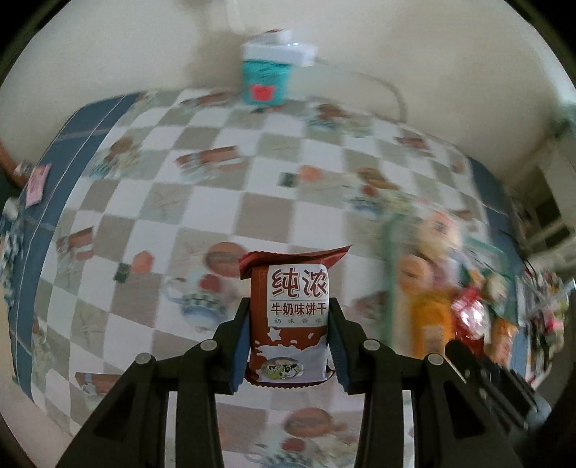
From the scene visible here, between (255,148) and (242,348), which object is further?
(255,148)

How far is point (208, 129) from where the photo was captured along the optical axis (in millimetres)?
305

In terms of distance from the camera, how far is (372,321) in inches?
9.04

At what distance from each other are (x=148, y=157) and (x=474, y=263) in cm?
52.8

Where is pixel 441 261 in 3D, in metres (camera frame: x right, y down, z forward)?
(0.194, 0.018, 0.230)

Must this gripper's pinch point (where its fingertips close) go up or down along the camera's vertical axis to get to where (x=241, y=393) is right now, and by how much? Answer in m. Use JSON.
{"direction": "down", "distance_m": 0.112}

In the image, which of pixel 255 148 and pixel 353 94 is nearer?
pixel 255 148

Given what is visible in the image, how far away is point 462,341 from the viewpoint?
7.99 inches

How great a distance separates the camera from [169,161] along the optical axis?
273 mm

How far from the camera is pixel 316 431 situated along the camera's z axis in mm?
174

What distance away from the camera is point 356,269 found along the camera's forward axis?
0.250 metres

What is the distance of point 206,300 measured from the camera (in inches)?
8.46

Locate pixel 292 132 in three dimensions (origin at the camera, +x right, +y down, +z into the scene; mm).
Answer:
(9, -185, 322)

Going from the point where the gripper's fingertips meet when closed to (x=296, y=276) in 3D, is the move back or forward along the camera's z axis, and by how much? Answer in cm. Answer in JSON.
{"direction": "back", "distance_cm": 2.5}

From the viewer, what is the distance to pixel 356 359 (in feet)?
0.238

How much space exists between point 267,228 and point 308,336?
170 millimetres

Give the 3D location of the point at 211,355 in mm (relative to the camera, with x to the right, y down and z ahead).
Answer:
(-28, 40, 72)

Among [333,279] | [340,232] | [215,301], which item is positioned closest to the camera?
[215,301]

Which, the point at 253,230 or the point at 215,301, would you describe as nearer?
the point at 215,301

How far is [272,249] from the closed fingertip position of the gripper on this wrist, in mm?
120

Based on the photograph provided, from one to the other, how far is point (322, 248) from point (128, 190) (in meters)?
0.278

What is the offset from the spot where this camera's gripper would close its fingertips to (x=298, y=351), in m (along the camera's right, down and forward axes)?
(0.006, 0.016, -0.031)

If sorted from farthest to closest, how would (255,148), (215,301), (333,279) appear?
(255,148), (333,279), (215,301)

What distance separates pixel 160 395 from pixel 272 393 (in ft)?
0.534

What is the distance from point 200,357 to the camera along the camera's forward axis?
0.069 m

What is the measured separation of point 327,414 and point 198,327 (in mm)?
166

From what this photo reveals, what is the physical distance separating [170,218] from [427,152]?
484mm
